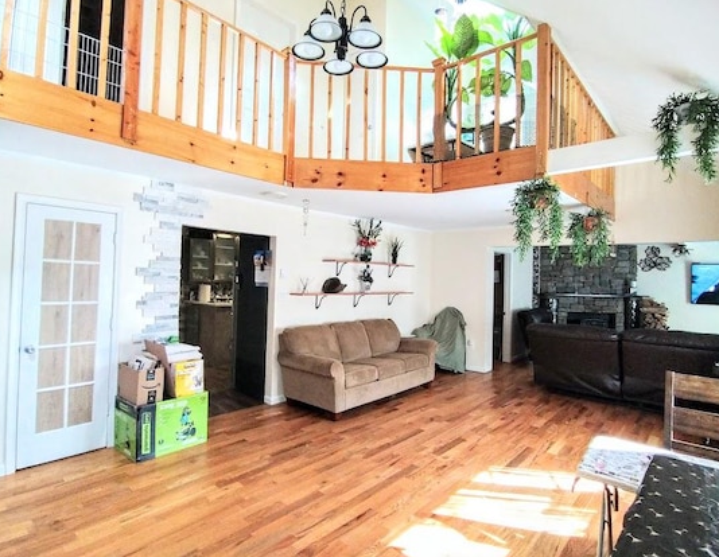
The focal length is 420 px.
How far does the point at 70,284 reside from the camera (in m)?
3.18

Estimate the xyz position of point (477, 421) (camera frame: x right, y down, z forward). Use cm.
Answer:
(119, 144, 430)

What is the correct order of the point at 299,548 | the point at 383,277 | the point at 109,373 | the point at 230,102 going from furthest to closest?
the point at 383,277 > the point at 230,102 > the point at 109,373 > the point at 299,548

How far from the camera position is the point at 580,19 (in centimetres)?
273

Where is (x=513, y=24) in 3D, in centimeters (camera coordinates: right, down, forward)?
(176, -290, 474)

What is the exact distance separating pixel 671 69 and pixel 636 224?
3070mm

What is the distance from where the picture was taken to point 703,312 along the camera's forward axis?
7.72m

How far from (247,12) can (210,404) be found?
14.3 ft

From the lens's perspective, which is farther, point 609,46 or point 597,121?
point 597,121

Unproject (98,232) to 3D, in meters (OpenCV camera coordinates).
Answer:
(-2.07, -0.37, 3.29)

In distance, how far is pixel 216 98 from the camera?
426 centimetres

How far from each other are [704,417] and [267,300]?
3.74 meters

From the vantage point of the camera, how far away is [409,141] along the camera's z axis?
21.5 feet

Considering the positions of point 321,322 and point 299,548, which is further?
point 321,322

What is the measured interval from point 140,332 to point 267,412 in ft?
4.93

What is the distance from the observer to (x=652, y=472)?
1.62 meters

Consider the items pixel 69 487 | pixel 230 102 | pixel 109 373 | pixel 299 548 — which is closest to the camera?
pixel 299 548

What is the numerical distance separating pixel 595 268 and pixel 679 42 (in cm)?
723

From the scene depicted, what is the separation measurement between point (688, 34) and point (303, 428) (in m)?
3.85

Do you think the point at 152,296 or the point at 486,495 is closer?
the point at 486,495

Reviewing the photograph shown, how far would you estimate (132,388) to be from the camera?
3.26 meters

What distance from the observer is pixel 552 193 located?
10.3 feet

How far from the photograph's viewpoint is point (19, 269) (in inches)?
115
